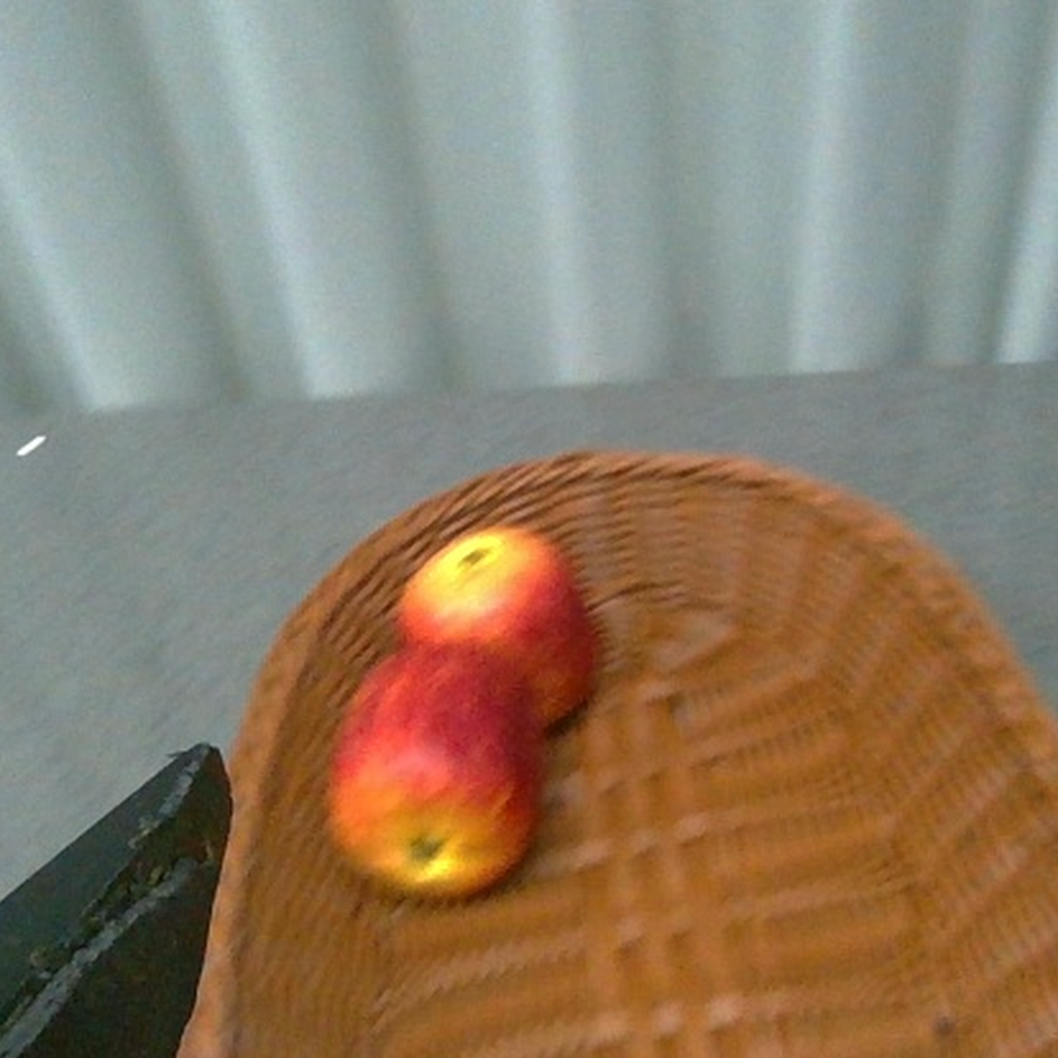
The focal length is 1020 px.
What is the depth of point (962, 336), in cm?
61.9
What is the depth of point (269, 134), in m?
0.548
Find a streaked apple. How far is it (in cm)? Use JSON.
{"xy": [499, 589], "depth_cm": 33.8}
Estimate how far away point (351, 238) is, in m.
0.596
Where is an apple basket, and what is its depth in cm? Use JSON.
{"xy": [788, 921], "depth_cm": 29.8}
